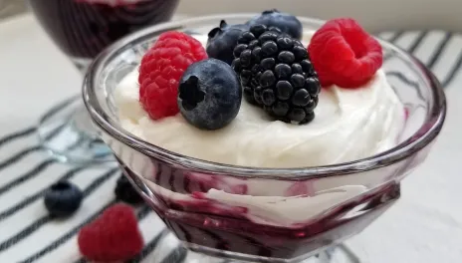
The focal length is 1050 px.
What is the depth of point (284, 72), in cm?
26.3
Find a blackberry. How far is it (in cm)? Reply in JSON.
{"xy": [277, 74], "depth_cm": 26.3}
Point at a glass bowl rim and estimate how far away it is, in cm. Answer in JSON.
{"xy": [259, 171], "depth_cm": 24.5}
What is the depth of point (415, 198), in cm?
34.7
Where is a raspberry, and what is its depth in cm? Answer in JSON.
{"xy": [166, 72], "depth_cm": 27.2}
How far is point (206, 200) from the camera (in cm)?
25.8
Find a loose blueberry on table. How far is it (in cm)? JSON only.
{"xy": [63, 198], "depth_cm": 33.2}
